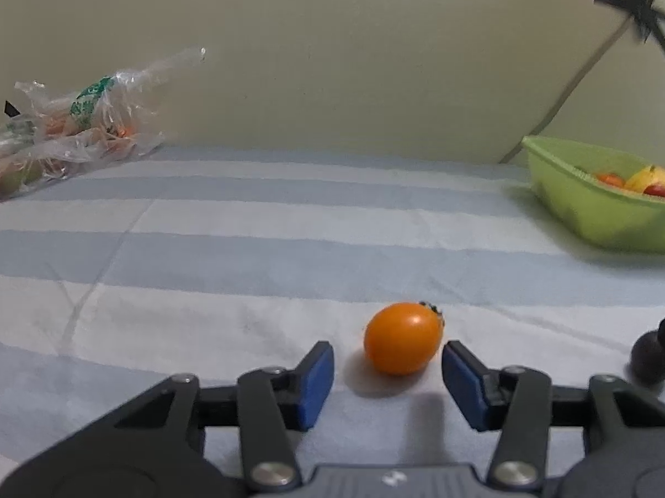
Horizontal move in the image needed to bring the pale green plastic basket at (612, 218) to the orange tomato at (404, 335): left.
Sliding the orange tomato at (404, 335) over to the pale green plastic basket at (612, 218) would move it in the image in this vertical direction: up.
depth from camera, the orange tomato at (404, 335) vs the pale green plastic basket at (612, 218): closer
